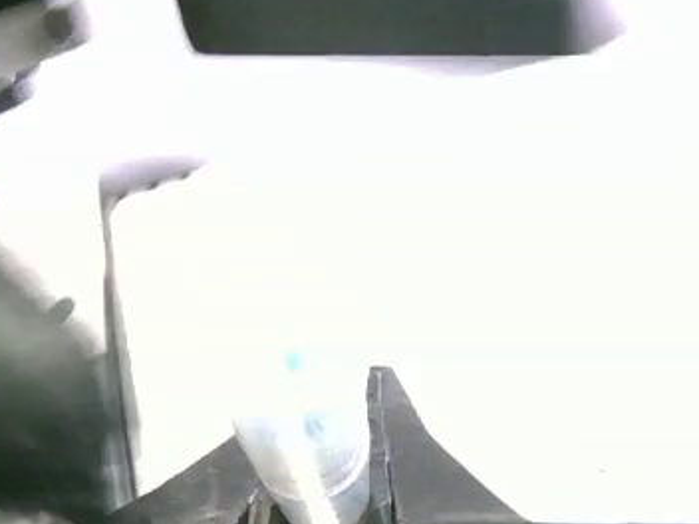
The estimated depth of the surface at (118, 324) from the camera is sixty-one centimetres.
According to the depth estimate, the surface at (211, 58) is thirteen centimetres from the camera.
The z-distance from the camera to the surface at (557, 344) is fifty-three centimetres.
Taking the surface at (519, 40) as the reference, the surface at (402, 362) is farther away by forty-four centimetres.
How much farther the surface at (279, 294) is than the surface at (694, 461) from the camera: thirteen centimetres.
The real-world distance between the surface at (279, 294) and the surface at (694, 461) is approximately thirty-one centimetres.
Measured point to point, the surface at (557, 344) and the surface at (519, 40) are forty-five centimetres apart.
